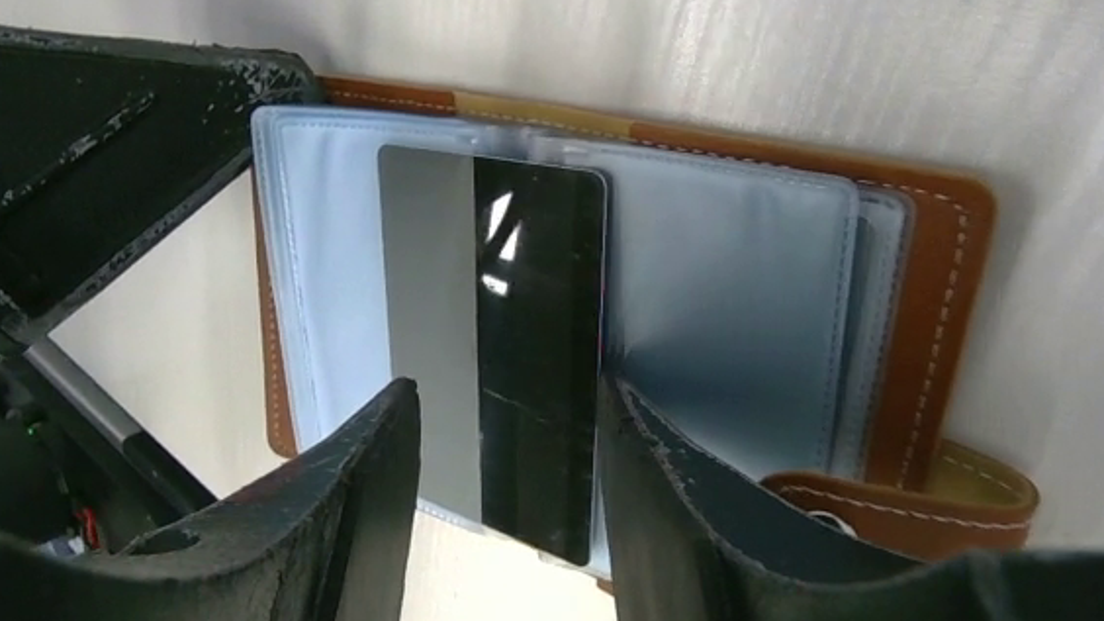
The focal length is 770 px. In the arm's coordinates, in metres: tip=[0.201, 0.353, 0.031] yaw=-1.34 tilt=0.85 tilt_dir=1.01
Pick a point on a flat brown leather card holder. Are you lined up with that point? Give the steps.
Flat brown leather card holder: at (922, 312)
Spot straight below the gripper: (534, 380)
Error right in the picture ≈ 0.066 m
Error up in the picture ≈ 0.027 m
Picture right, in the arm's axes = (cos(yaw), sin(yaw)) = (cos(-1.34), sin(-1.34)) = (0.229, -0.973)
Picture up, in the arm's axes = (-sin(yaw), cos(yaw)) = (0.973, 0.229)
Move = error right × picture right + error up × picture up = 0.066 × (0.229, -0.973) + 0.027 × (0.973, 0.229) = (0.041, -0.058) m
New position = tip + move = (0.201, 0.353) + (0.041, -0.058) = (0.242, 0.295) m
Distance to move = √(0.041² + (-0.058)²) = 0.071 m
Lined up (within 0.02 m)? 0.071 ≥ 0.02, so no
